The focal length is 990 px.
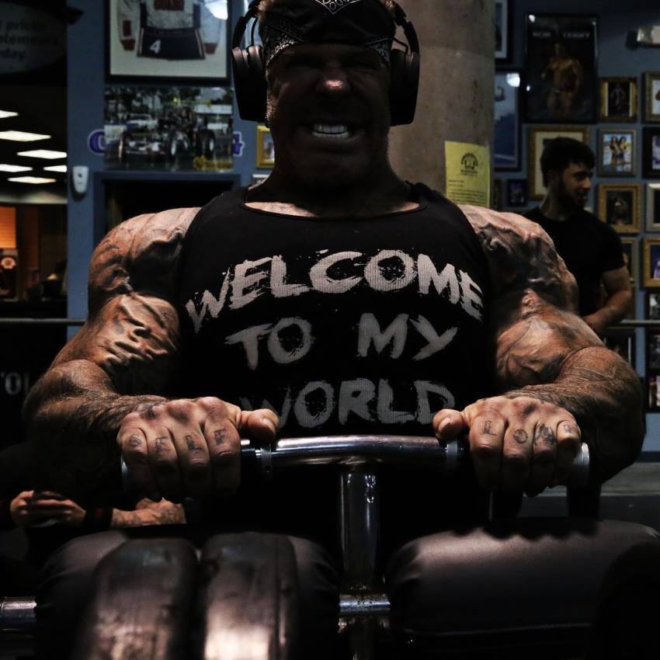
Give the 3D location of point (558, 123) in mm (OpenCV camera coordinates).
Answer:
(1194, -1080, 5152)

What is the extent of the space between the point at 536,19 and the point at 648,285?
1.51 meters

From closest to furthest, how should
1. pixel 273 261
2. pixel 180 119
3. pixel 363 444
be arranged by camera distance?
pixel 363 444, pixel 273 261, pixel 180 119

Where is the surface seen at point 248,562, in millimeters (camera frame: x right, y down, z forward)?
(-74, 212, 900)

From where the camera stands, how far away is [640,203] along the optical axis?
5.23 meters

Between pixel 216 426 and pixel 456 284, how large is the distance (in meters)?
0.59

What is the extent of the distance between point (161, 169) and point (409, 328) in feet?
11.1

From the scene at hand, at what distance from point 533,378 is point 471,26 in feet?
4.09

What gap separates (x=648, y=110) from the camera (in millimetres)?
5230

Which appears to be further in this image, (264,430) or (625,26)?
(625,26)

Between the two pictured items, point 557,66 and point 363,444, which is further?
point 557,66

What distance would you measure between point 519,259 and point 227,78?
3291mm

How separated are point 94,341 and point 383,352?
0.44 m

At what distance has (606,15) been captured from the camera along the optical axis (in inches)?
205

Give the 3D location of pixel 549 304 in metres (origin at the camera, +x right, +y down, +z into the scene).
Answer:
(0.35, -0.04, 1.56)

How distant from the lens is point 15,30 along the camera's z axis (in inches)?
183

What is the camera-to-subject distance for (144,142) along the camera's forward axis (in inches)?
181

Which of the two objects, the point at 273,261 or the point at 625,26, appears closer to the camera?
the point at 273,261

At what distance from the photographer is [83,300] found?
15.2 ft

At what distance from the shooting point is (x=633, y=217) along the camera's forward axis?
5.22 meters

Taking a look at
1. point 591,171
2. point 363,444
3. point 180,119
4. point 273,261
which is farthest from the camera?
point 180,119

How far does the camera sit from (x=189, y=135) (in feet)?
15.1

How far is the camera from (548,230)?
347cm
